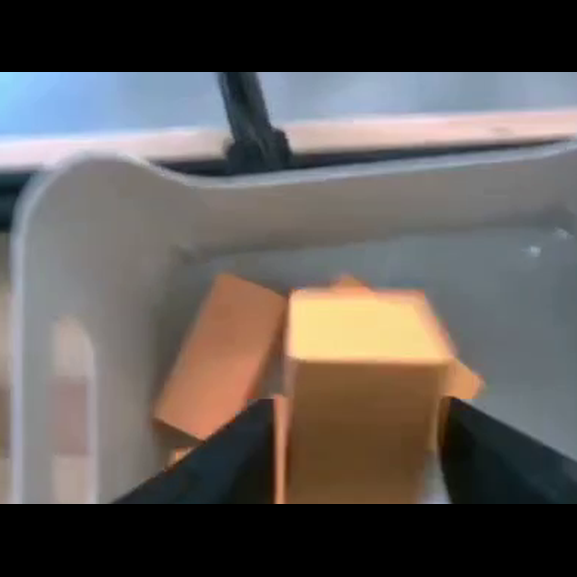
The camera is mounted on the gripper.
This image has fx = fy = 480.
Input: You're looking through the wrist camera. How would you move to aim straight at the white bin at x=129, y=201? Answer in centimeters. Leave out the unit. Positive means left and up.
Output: (+6.9, +4.3)
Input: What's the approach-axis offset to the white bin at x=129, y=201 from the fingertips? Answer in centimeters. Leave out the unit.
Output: 5.9
